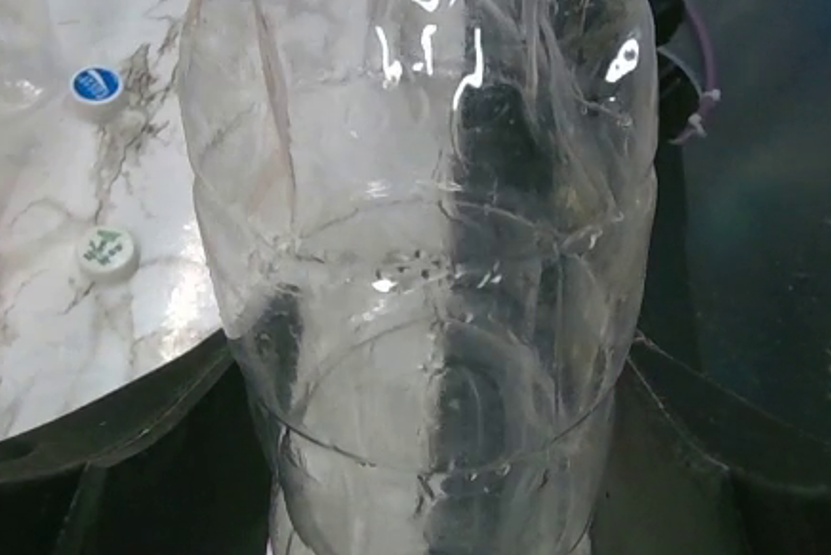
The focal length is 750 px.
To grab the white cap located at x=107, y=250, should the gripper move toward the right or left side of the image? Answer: left
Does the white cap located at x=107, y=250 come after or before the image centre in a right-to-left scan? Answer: after
